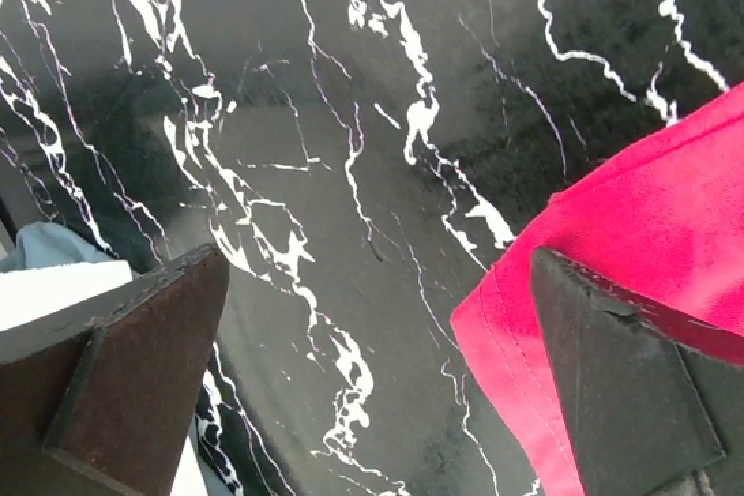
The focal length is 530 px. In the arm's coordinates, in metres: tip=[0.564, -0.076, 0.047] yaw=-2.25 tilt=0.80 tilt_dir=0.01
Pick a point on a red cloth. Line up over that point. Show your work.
Red cloth: at (699, 217)
Where the gripper would land: (432, 228)
Error right in the picture ≈ 0.075 m
Error up in the picture ≈ 0.022 m
Picture right, in the arm's axes = (cos(yaw), sin(yaw)) = (cos(-2.25), sin(-2.25)) = (-0.628, -0.778)
Picture up, in the arm's axes = (-sin(yaw), cos(yaw)) = (0.778, -0.628)
Move = error right * picture right + error up * picture up = 0.075 * (-0.628, -0.778) + 0.022 * (0.778, -0.628) = (-0.030, -0.072) m
Goal = tip + move = (0.564, -0.076) + (-0.030, -0.072) = (0.534, -0.148) m
Distance to move = sqrt((-0.030)^2 + (-0.072)^2) = 0.078 m
Lined up before the move (within 0.02 m)? 0.078 >= 0.02, so no
